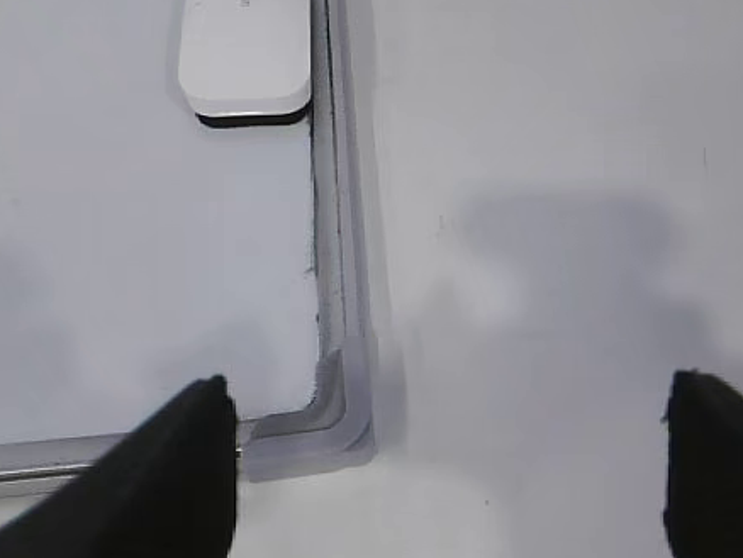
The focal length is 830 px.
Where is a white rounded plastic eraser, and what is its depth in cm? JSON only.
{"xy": [243, 55], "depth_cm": 40.0}
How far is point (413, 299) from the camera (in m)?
0.361
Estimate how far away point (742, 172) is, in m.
0.416
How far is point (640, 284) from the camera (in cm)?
37.2
